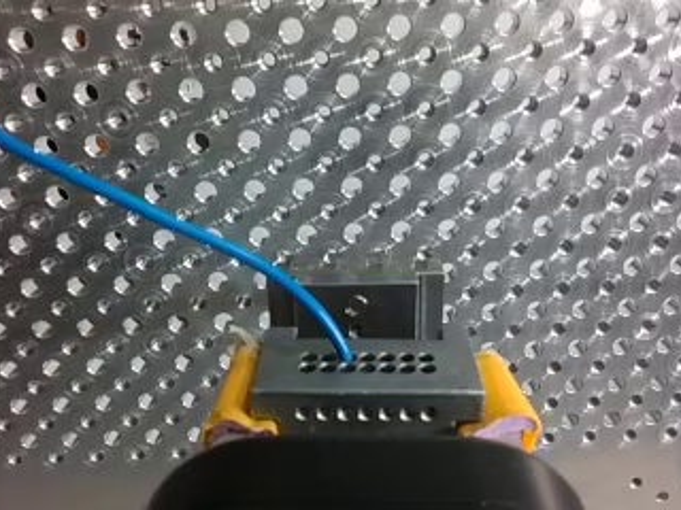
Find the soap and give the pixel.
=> no soap visible
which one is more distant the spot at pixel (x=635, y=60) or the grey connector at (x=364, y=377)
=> the spot at pixel (x=635, y=60)
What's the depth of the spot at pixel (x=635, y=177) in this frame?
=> 10.2 inches
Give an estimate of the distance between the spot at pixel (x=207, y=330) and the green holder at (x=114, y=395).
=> not in frame
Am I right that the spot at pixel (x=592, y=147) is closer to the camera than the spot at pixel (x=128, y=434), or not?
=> yes
